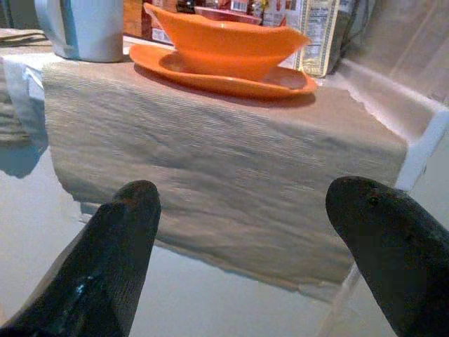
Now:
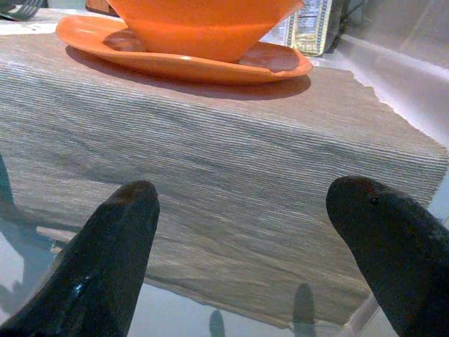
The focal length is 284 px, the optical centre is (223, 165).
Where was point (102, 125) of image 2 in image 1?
[171, 123]
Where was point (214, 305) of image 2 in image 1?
[238, 271]
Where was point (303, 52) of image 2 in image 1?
[309, 74]
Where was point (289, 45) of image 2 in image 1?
[297, 68]
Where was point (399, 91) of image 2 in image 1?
[384, 107]
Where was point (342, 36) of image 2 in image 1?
[343, 61]
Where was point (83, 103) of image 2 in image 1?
[160, 108]
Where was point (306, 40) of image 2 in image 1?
[311, 64]
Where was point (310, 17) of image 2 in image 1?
[315, 45]
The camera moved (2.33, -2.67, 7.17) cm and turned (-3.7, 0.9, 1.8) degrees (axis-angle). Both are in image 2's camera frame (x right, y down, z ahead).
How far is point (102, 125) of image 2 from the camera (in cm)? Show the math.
Same point in image 1: (171, 123)
Lens distortion: small
Without the rotation = (171, 123) rotated by (3.7, -0.9, -1.8) degrees = (164, 106)
Disparity in x = 164 - 102 = 62 px
Pixels from centre = 164 - 223 = -59 px
Depth = (focal length * move right - pixels from centre * move ahead) / disparity = (284 * 2.33 - (-59) * 7.17) / 62 = (661.72 - (-423.03)) / 62 = 1084.75 / 62 = 17.5 cm
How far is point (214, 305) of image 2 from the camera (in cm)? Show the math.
Same point in image 1: (238, 271)
Lens distortion: small
Without the rotation = (238, 271) rotated by (3.7, -0.9, -1.8) degrees = (236, 250)
Disparity in y = 250 - 305 = -55 px
Pixels from centre = 250 - 165 = 85 px
Depth = (focal length * move down - pixels from centre * move ahead) / disparity = (284 * (-2.67) - 85 * 7.17) / (-55) = (-758.28 - 609.45) / (-55) = -1367.73 / (-55) = 24.9 cm
